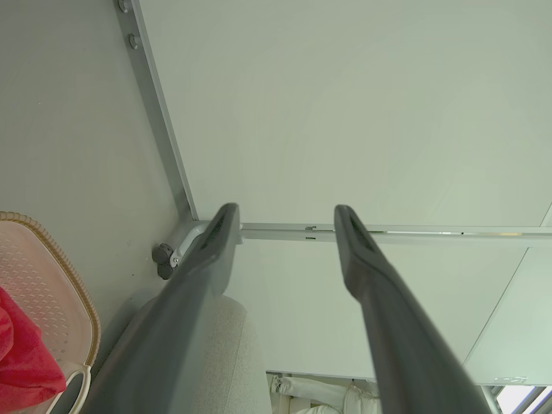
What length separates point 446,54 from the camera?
0.625 metres

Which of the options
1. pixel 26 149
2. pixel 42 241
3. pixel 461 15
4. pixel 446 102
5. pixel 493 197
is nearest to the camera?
pixel 42 241

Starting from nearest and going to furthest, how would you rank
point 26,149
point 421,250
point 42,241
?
point 42,241
point 26,149
point 421,250

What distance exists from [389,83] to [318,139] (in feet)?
0.741

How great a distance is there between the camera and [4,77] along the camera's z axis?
0.433 m

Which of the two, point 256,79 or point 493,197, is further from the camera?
point 493,197

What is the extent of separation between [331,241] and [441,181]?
397mm

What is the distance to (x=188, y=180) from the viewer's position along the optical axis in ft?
3.026

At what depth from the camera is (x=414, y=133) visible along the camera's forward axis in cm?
74.5

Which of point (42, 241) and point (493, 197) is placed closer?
point (42, 241)

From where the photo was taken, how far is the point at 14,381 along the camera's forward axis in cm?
33.5

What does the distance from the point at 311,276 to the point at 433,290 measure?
474mm

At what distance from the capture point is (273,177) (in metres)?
0.882

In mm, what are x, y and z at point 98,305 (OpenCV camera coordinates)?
(-413, 229, 657)

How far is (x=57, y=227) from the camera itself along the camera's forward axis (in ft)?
1.794

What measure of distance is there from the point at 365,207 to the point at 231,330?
54.5cm

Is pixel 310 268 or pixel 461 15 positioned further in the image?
pixel 310 268

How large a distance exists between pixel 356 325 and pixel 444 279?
17.09 inches

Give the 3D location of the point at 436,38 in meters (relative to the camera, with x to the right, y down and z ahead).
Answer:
(0.364, -0.384, 0.609)

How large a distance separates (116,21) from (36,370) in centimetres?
75.3

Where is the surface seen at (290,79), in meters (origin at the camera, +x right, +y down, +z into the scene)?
(0.038, -0.326, 0.705)

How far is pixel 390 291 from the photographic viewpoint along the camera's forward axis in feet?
0.237

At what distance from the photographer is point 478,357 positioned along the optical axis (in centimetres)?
128.4
